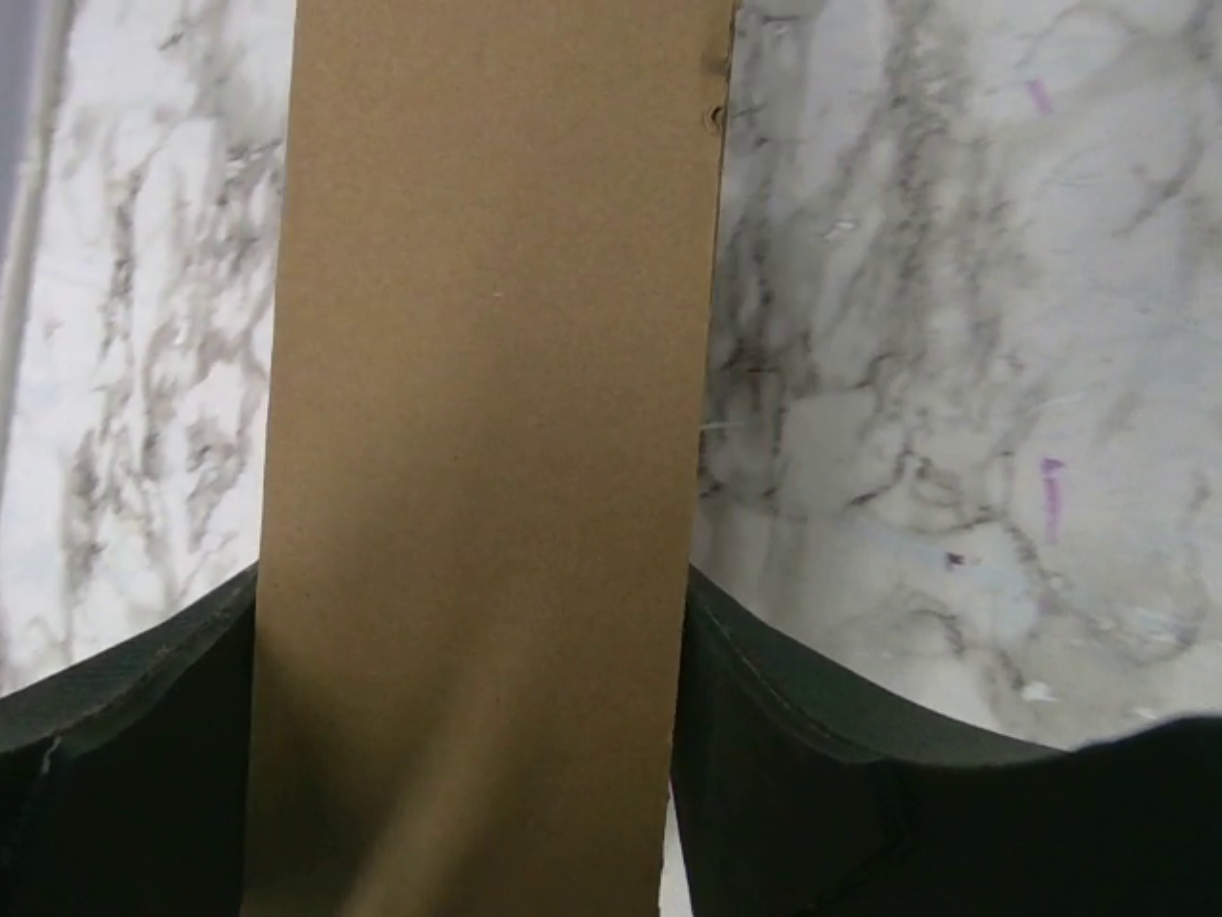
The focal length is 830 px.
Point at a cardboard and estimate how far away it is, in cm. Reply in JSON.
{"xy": [497, 230], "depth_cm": 11.1}
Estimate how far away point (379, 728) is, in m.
0.113
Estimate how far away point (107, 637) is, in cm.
46.1
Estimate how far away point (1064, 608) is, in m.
0.252
